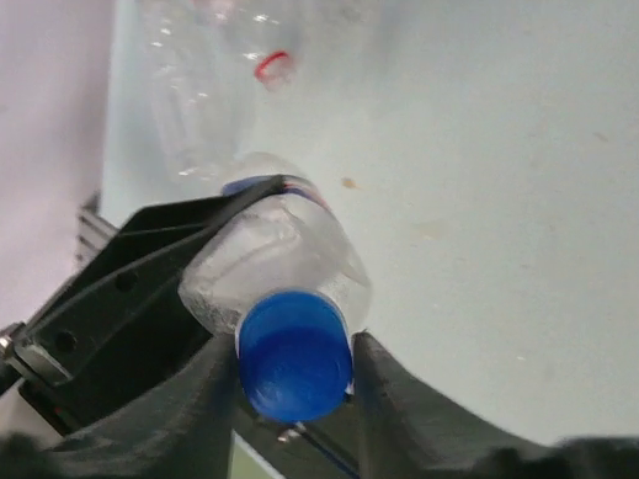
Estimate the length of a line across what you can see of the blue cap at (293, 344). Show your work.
Real span ≈ 3.4 cm
Edge pixels: (291, 291), (298, 422)
Span in pixels = √((298 - 291)² + (422 - 291)²) = 131 px
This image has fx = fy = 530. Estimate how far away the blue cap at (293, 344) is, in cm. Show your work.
Distance = focal length × real span / span in pixels = 530 × 3.4 / 131 = 13.8 cm
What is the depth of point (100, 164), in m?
0.731
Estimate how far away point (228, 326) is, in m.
0.191
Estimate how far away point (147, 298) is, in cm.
21.0
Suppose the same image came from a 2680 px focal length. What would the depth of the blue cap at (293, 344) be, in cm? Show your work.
Distance = focal length × real span / span in pixels = 2680 × 3.4 / 131 = 69.6 cm
